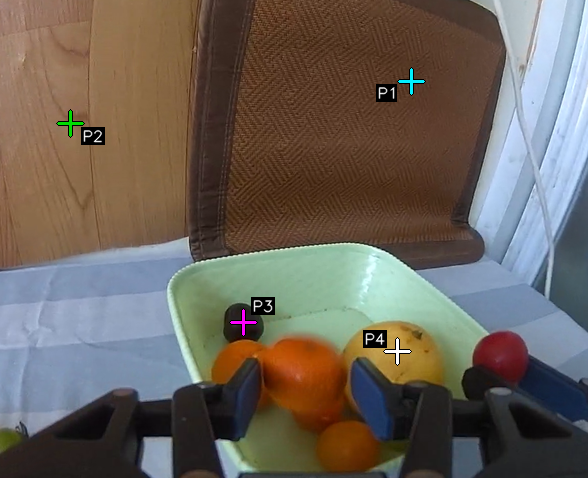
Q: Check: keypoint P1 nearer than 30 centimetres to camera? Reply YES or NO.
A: NO
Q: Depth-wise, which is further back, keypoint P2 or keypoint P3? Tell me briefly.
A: Keypoint P2 is further away.
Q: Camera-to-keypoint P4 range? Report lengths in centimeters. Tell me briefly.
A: Roughly 18.6 centimetres from the viewpoint.
